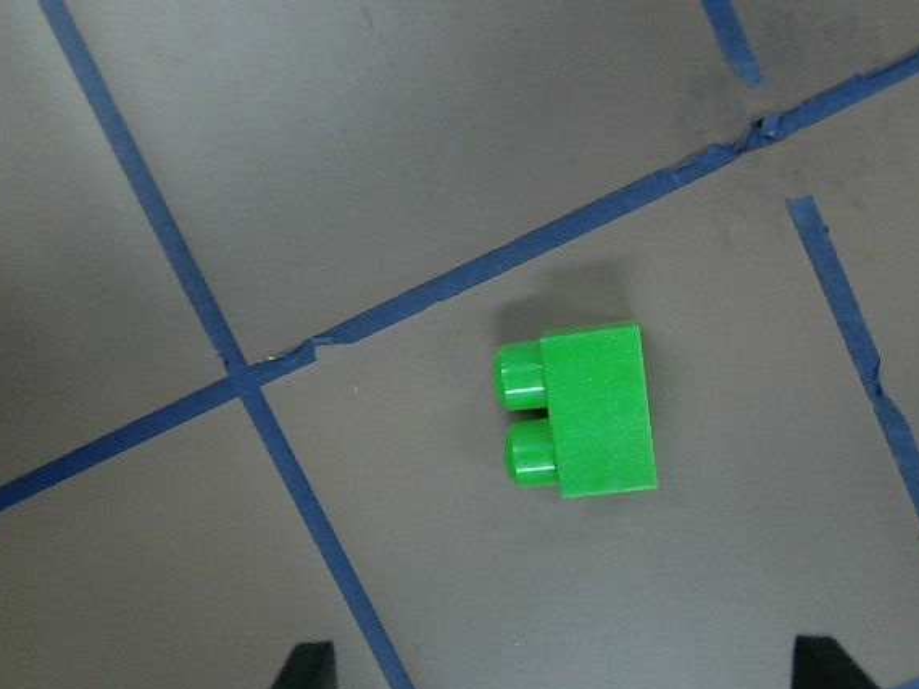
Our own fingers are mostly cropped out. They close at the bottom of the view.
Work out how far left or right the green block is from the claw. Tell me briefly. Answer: 0.7 inches to the right, more or less.
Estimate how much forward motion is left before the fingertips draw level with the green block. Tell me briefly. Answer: Roughly 4.9 inches.
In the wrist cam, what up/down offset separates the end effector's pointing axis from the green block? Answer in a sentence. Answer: That's 1.9 inches up, gripper frame.
